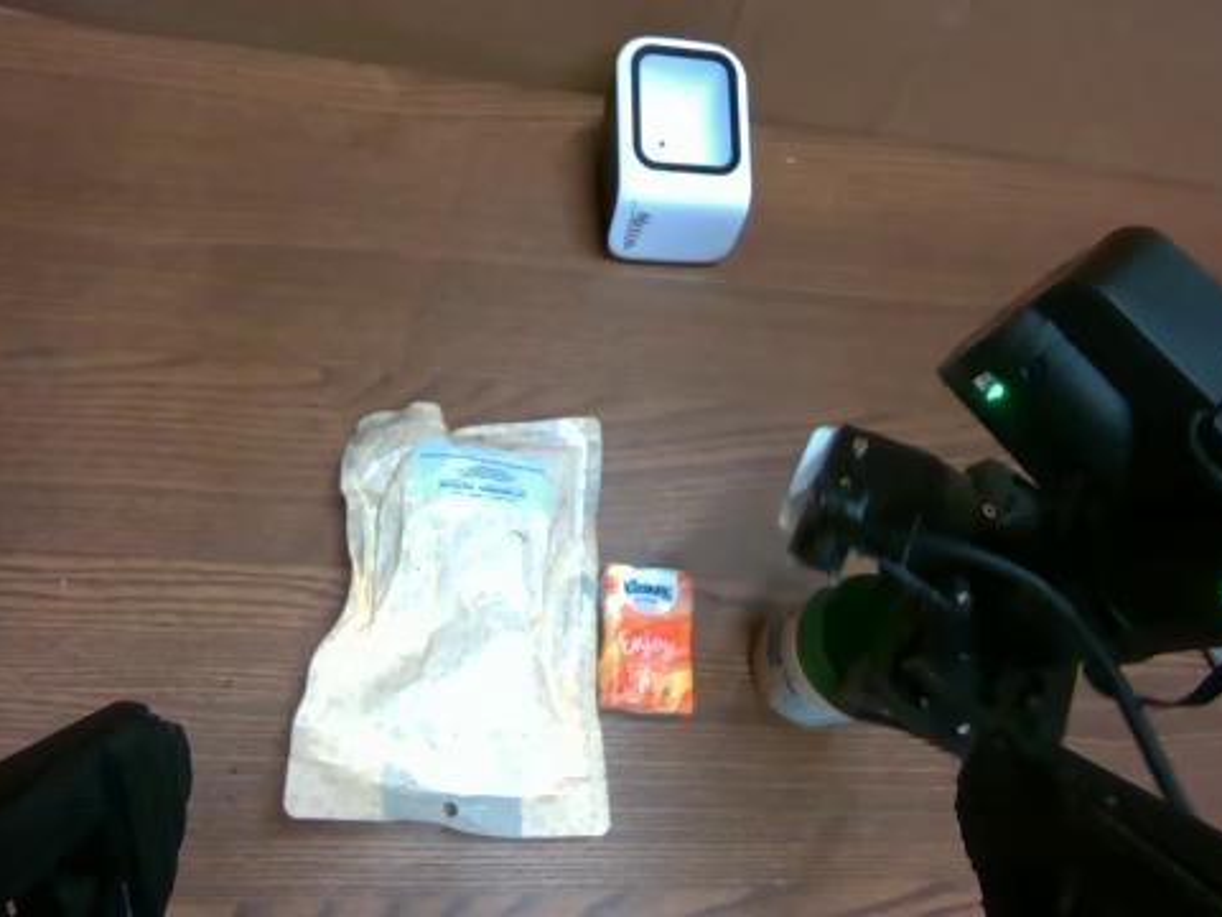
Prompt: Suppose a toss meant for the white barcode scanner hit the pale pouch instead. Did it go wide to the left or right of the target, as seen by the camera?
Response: left

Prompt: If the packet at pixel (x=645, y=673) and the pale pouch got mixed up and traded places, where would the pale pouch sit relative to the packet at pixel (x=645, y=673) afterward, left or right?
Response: right

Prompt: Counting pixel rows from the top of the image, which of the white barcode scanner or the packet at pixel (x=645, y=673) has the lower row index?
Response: the white barcode scanner

